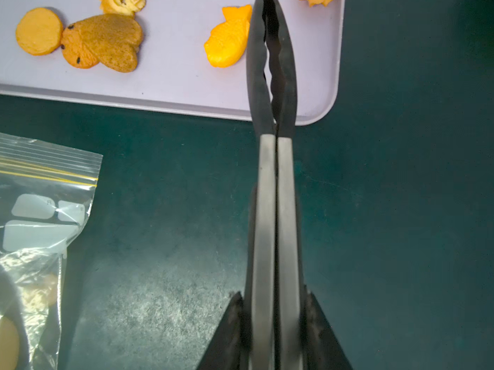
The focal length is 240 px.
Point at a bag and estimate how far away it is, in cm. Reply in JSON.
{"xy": [10, 188], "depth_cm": 21.3}
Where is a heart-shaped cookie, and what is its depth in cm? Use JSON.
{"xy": [110, 33], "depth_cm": 22.4}
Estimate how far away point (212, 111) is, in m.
0.231
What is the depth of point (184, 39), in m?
0.236
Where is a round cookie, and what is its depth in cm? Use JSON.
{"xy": [77, 55], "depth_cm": 22.9}
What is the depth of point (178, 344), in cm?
21.5
